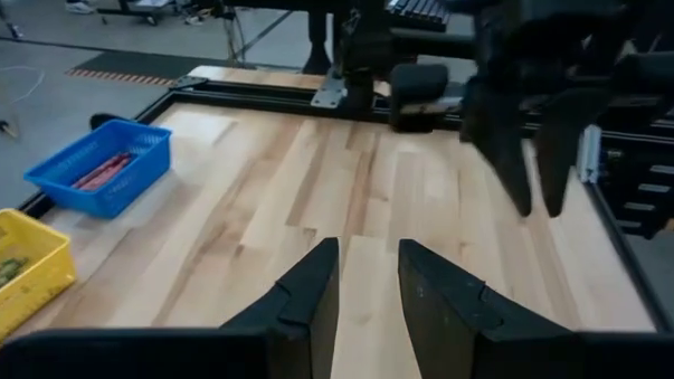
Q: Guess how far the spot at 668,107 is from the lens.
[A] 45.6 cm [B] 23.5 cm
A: B
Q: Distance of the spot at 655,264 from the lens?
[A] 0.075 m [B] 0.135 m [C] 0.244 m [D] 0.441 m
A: D
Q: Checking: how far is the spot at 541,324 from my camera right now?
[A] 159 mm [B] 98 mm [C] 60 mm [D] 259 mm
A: C
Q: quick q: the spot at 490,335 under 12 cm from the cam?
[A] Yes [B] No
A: A
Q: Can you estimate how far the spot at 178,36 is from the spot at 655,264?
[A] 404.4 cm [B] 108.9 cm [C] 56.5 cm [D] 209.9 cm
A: A
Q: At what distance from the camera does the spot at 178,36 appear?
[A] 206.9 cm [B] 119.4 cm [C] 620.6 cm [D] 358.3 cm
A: D
